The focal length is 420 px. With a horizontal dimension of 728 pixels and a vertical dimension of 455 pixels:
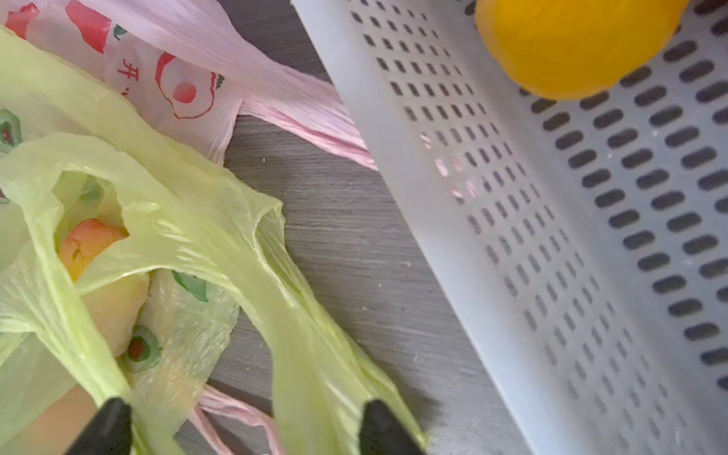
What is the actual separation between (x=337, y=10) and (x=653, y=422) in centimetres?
17.6

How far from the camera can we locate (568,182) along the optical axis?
22.3 cm

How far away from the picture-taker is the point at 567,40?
0.162 meters

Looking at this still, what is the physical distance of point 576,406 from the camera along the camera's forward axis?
5.86 inches

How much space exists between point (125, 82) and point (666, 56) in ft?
0.999

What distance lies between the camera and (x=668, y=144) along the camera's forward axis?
0.211m

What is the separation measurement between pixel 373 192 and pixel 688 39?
0.477 feet

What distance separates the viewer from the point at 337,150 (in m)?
0.255

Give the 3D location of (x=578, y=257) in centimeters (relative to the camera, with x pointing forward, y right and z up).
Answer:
(21.1, 8.6, -1.0)

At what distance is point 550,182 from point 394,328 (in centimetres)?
10.9

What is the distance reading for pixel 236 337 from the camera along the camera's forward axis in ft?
1.010

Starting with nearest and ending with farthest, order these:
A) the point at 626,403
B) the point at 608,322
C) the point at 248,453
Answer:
1. the point at 626,403
2. the point at 608,322
3. the point at 248,453

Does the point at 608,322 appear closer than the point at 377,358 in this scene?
Yes

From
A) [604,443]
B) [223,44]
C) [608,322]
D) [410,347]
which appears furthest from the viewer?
[410,347]

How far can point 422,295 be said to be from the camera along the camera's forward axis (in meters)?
0.255

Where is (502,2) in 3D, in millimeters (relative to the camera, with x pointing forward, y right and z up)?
(164, 48, 77)

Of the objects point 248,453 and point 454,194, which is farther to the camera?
point 248,453

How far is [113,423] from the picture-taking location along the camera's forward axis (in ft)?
0.257

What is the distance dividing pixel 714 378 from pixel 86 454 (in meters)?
0.234

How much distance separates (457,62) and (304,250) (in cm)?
13.8

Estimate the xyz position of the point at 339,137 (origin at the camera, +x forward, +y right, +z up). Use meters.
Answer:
(0.246, -0.016, 0.049)

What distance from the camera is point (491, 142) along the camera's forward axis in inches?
7.91

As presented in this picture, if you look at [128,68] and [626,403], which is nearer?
[626,403]
